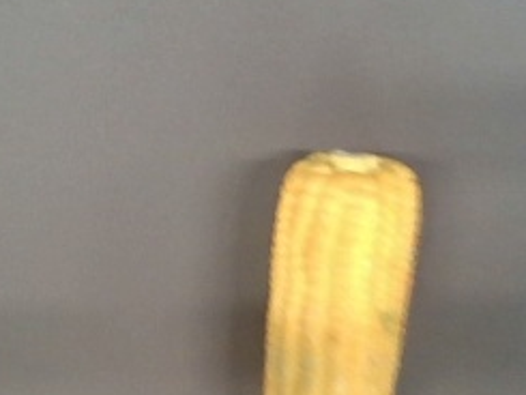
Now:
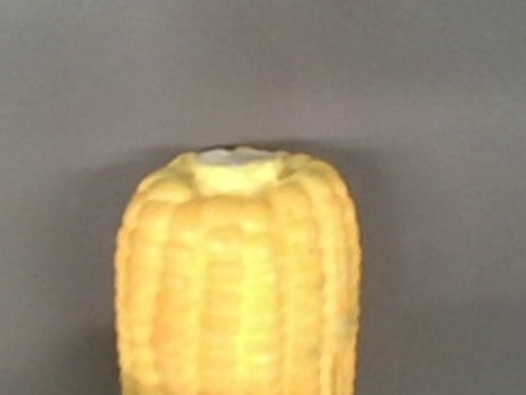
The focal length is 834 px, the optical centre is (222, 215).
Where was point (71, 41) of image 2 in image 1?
[254, 81]
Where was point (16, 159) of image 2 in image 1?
[209, 150]
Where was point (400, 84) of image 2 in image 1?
[445, 123]
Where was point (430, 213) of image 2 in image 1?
[457, 203]
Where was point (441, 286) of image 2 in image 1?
[460, 250]
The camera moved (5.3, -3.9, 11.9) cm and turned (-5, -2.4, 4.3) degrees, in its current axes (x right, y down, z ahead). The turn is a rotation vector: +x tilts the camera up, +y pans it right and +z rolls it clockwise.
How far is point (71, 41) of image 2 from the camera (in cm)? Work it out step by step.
In image 1: (254, 81)
Lens distortion: small
Without the rotation = (254, 81) rotated by (5, 2.4, -4.3) degrees = (277, 1)
Shift in x = 277 - 71 = 206 px
Pixels from centre = 277 - 222 = 55 px
Depth = (focal length * move right - pixels from centre * move ahead) / shift = (834 * 5.3 - 55 * 11.9) / 206 = (4420.2 - 654.5) / 206 = 3765.7 / 206 = 18.3 cm
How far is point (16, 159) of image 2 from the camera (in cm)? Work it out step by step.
In image 1: (209, 150)
Lens distortion: small
Without the rotation = (209, 150) rotated by (5, 2.4, -4.3) degrees = (236, 76)
Shift in x = 236 - 16 = 220 px
Pixels from centre = 236 - 222 = 14 px
Depth = (focal length * move right - pixels from centre * move ahead) / shift = (834 * 5.3 - 14 * 11.9) / 220 = (4420.2 - 166.6) / 220 = 4253.6 / 220 = 19.3 cm
